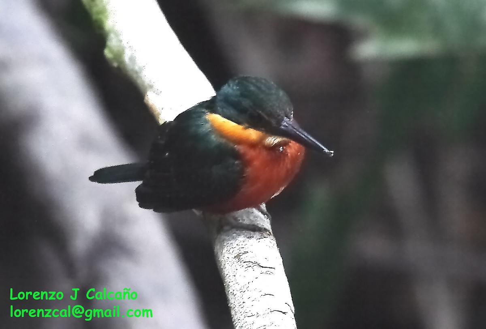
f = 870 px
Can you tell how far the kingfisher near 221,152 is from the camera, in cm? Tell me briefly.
From where the picture was taken, the kingfisher near 221,152 is about 38.9 centimetres away.
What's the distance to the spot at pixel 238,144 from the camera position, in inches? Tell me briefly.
Along the camera's viewing axis, the spot at pixel 238,144 is 15.3 inches out.
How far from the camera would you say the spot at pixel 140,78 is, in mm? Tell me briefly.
The camera is separated from the spot at pixel 140,78 by 432 millimetres.
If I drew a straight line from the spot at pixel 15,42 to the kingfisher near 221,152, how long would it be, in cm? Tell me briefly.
The spot at pixel 15,42 and the kingfisher near 221,152 sit about 14.8 centimetres from each other.
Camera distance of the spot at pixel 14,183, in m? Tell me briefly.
The camera sees the spot at pixel 14,183 at a depth of 0.448 metres.
